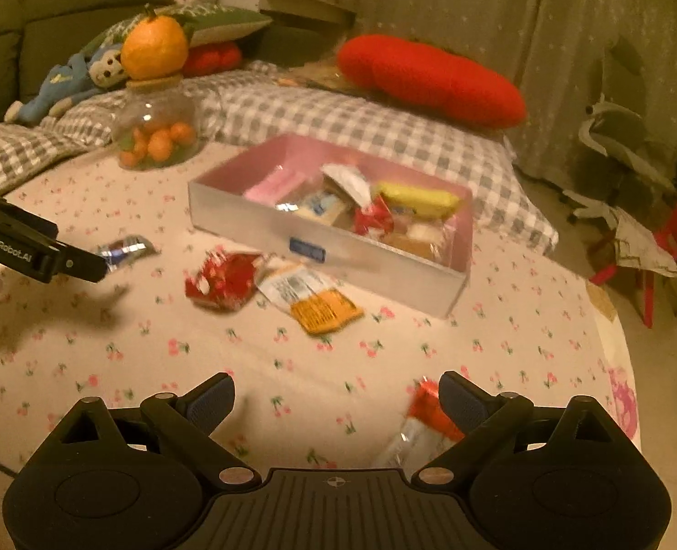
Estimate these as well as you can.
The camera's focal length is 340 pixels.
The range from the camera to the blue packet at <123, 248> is 9.9 inches.
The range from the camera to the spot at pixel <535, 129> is 63.6 inches.
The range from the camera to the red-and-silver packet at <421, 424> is 7.0 inches.
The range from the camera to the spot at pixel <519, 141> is 67.3 inches.
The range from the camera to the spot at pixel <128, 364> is 7.3 inches.
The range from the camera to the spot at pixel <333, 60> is 23.2 inches.
